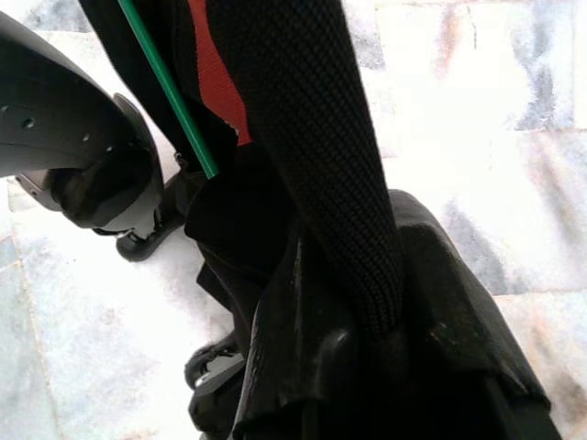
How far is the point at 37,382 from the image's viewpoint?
587mm

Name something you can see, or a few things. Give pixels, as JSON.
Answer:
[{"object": "green hanger wire", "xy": [170, 93]}]

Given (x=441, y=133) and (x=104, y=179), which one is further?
(x=441, y=133)

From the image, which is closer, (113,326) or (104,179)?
(104,179)

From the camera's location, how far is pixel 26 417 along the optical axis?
1.900 ft

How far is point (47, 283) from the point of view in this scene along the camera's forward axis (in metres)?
0.607

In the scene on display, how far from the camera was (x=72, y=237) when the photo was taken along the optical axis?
24.44 inches

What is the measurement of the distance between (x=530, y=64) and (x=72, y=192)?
0.889 meters

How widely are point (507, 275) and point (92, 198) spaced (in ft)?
2.417

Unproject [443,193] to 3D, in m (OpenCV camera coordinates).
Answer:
(0.291, -0.045, 0.721)

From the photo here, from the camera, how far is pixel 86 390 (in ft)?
1.955

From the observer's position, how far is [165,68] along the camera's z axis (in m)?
0.124

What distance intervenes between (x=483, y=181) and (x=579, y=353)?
0.385 meters

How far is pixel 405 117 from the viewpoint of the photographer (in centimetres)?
72.7

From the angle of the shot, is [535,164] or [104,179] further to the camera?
[535,164]

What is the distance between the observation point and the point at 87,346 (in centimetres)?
60.3

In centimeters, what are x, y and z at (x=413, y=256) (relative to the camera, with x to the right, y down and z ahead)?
(2.0, 0.7, 6.4)
